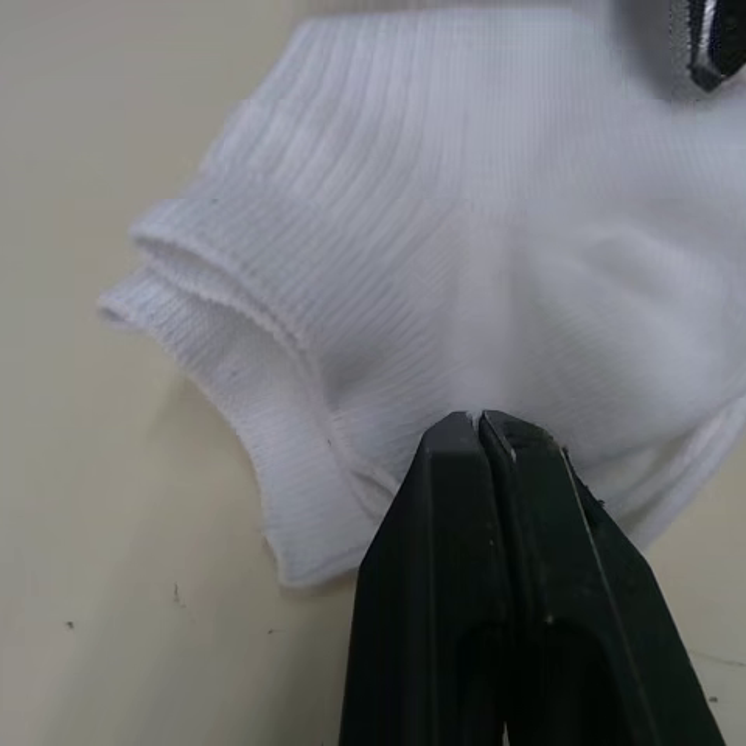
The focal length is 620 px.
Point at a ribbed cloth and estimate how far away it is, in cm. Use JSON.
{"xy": [459, 210], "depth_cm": 10.1}
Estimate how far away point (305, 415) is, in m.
0.09
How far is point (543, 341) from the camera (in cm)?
9.6
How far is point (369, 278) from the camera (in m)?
0.10
